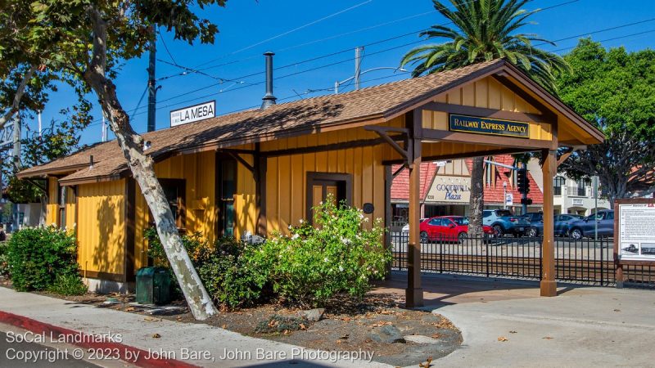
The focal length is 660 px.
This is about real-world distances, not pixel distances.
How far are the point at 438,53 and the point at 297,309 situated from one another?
2078cm

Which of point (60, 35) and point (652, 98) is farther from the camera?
point (652, 98)

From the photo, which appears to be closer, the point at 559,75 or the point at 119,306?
the point at 119,306

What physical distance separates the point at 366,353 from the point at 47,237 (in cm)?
1051

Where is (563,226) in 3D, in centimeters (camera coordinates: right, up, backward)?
(1461, -266, -4100)

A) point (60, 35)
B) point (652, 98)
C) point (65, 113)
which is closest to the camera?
point (60, 35)

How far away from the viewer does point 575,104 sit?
40250 millimetres

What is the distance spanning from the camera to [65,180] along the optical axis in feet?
55.5

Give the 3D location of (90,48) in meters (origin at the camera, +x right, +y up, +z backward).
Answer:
(-5.78, 3.31, -16.17)

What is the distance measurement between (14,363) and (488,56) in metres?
24.2

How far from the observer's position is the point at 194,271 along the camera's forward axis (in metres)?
11.3

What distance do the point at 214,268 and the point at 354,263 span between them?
264 cm

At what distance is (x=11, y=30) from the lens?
46.0 ft

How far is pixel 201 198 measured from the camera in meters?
16.3

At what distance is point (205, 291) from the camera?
11.3 meters

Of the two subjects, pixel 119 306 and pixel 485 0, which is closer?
pixel 119 306

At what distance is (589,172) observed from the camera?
44.1 m

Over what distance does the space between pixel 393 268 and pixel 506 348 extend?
1245cm

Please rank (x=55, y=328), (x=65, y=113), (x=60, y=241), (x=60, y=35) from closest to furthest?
(x=55, y=328) < (x=60, y=35) < (x=60, y=241) < (x=65, y=113)

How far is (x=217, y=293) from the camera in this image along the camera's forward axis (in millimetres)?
11672

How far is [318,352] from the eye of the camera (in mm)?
8461

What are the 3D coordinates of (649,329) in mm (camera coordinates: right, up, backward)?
(4617, -2083, -9500)

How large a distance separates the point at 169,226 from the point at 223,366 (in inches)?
162
